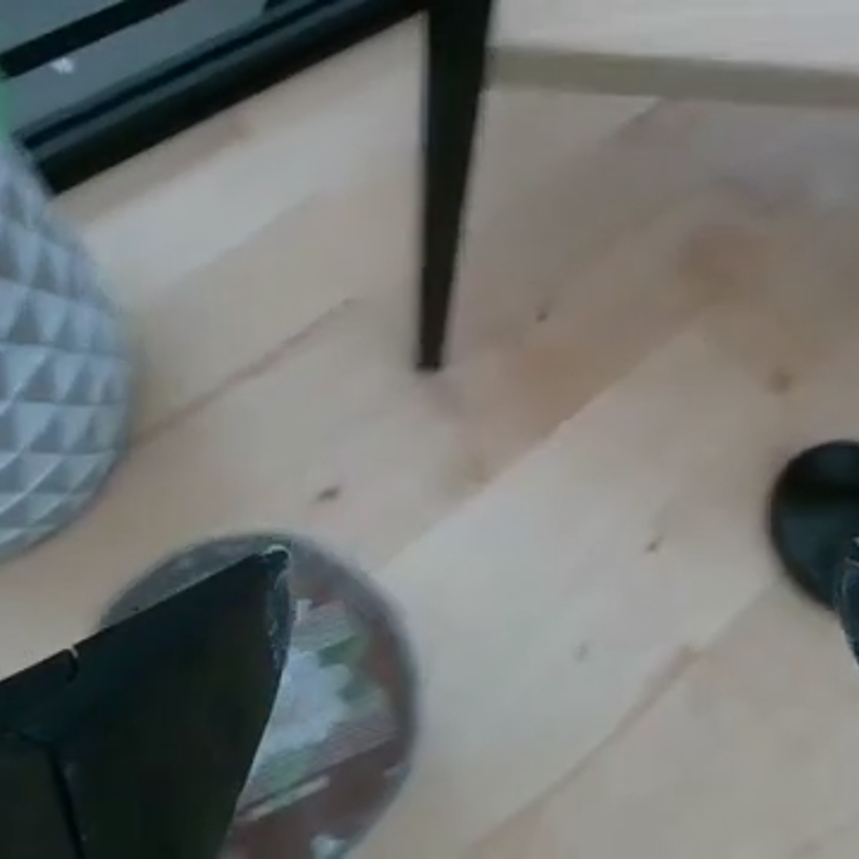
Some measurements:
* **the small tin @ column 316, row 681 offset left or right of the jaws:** 7 centimetres to the left
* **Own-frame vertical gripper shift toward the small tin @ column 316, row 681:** down
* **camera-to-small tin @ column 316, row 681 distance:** 25 centimetres
